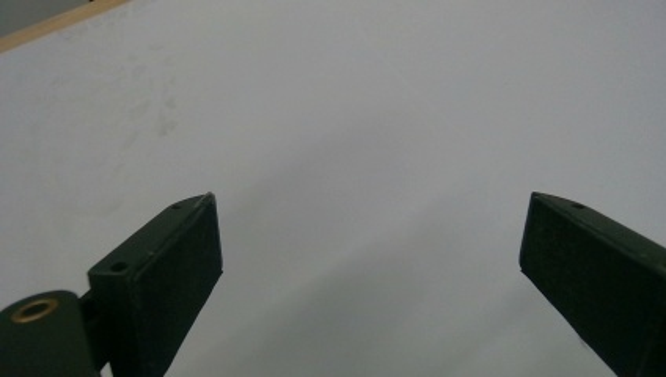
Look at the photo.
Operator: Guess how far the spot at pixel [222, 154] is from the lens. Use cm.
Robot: Estimated at 18.7 cm.
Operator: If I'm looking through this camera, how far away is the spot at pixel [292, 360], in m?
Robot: Its depth is about 0.126 m.
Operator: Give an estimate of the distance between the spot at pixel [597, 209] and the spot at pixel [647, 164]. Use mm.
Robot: My estimate is 35 mm.
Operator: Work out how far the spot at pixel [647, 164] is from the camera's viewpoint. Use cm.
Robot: Roughly 14.9 cm from the viewpoint.
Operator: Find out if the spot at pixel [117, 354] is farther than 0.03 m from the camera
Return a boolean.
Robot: true
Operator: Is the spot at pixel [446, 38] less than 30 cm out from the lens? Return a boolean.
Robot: true
